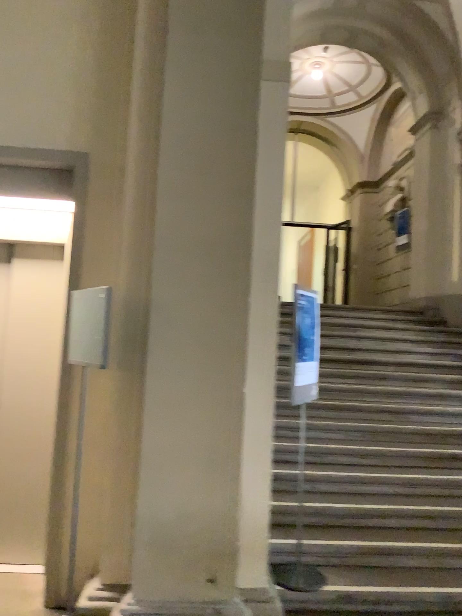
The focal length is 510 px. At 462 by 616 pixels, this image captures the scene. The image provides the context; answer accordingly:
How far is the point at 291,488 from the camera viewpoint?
383 centimetres

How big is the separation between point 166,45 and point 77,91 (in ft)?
2.30

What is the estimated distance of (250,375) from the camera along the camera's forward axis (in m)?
2.76

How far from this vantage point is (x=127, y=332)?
9.31ft

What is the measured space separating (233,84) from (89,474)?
2.37 metres

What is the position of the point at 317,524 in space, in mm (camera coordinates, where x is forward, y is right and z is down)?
(3566, 609, 1552)

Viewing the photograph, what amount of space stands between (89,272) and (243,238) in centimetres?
101

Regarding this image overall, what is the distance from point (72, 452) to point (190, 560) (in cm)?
83

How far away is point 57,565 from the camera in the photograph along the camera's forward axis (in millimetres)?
2672

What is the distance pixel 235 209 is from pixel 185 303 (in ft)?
1.89

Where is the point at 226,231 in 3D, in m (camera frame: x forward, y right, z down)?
(2.76, -0.02, -0.38)

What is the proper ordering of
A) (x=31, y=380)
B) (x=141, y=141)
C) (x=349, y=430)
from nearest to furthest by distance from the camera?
1. (x=141, y=141)
2. (x=31, y=380)
3. (x=349, y=430)

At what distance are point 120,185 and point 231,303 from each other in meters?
1.05

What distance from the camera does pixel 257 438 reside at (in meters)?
2.79

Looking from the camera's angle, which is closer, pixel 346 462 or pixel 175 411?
pixel 175 411

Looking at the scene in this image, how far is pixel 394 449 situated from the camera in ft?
14.9

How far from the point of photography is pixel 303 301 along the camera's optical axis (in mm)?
3254

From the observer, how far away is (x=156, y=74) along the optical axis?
116 inches

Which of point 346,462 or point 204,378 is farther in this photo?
point 346,462

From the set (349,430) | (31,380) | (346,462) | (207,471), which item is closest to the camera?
(207,471)

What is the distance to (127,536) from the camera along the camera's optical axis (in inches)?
107

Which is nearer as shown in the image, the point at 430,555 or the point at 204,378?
the point at 204,378

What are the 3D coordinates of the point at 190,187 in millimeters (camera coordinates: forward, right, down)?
(2771, -216, -614)
